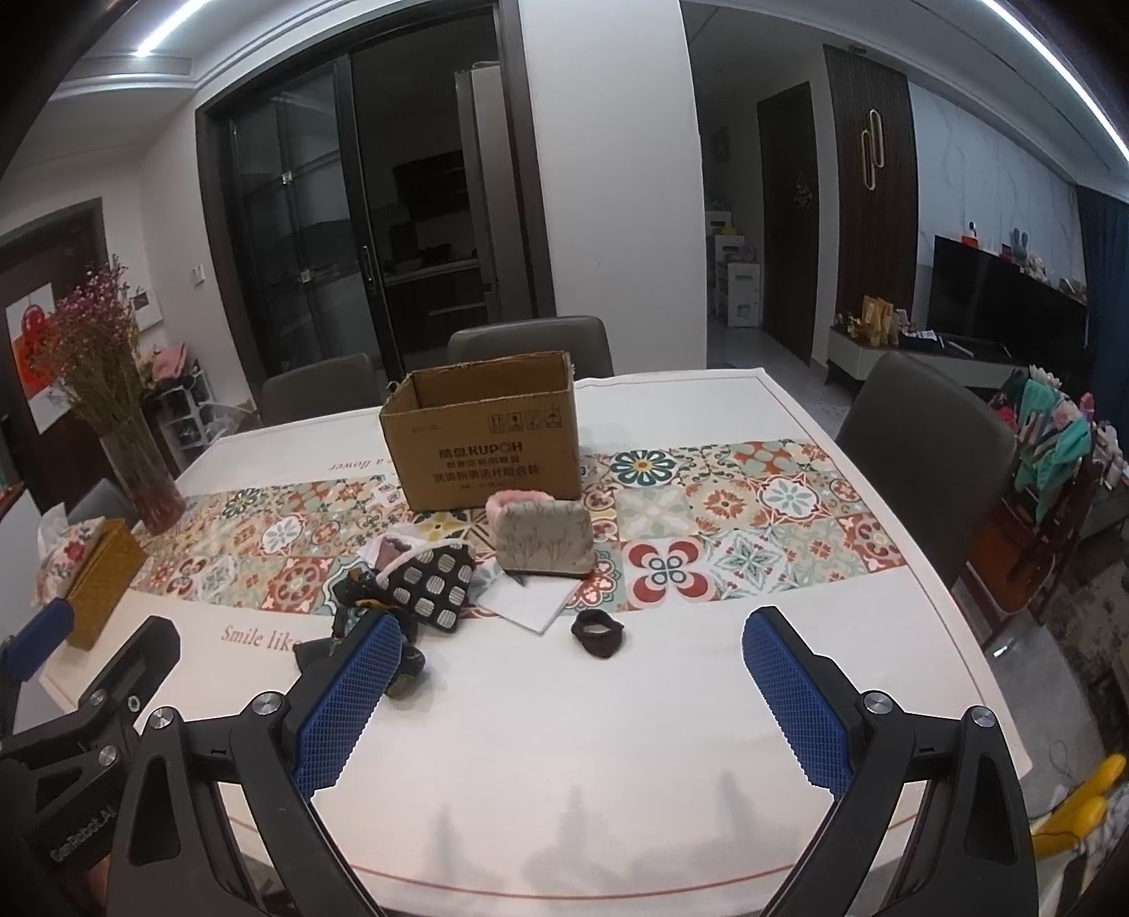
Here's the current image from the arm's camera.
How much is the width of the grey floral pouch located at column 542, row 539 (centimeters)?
10.1 centimeters
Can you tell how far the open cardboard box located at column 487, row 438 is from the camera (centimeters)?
49.4 centimeters
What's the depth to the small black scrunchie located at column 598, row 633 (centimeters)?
36.5 centimeters
